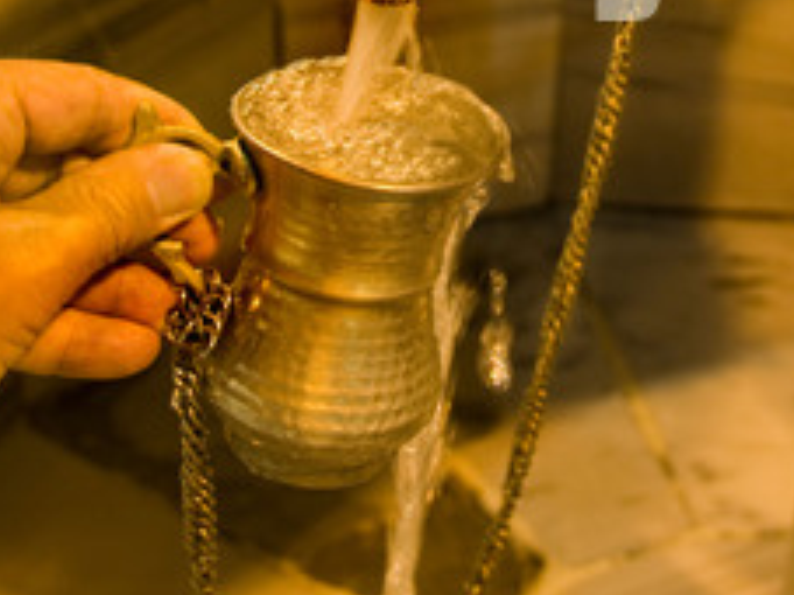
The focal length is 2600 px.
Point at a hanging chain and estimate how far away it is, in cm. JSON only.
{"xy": [568, 250], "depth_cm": 79.6}
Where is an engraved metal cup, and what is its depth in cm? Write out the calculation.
Position in the image: (341, 306)
Edge pixels: (278, 481), (438, 82)
Apparent span = √((438 − 278)² + (481 − 82)²) = 430 px
Actual span ≈ 12.0 cm
Distance from the camera = focal length × actual span / apparent span = 2600 × 12.0 / 430 = 72.6 cm
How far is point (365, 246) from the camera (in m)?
0.71
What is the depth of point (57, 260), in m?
0.73
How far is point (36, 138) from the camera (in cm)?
82.3
